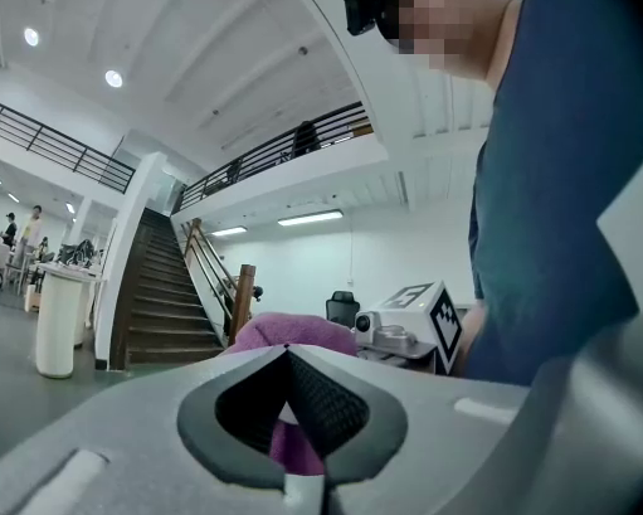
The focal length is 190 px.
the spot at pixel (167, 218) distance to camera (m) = 4.35
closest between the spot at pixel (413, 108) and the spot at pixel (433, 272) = spot at pixel (413, 108)
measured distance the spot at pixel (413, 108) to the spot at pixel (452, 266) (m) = 2.04
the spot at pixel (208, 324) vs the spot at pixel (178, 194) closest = spot at pixel (208, 324)
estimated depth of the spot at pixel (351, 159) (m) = 2.11
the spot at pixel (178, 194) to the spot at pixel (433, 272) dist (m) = 7.29
